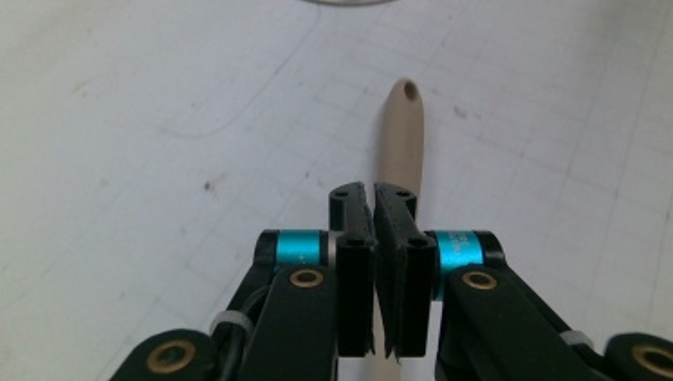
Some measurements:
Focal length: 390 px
The spot at pixel (x=623, y=277) and the spot at pixel (x=630, y=26) differ in depth, and the closer of them is the spot at pixel (x=623, y=277).
Seen from the camera, the spot at pixel (x=154, y=35) lies at a depth of 27 cm.
Looking through the camera, the spot at pixel (x=374, y=46) is about 26 cm away.
As far as I can tell, the spot at pixel (x=224, y=208) is 20 cm from the camera.
The 3D distance between the spot at pixel (x=630, y=26) and the spot at pixel (x=374, y=121) comes to 19 cm.
Of the spot at pixel (x=446, y=365) and the spot at pixel (x=374, y=121), the one with the larger depth is the spot at pixel (x=374, y=121).
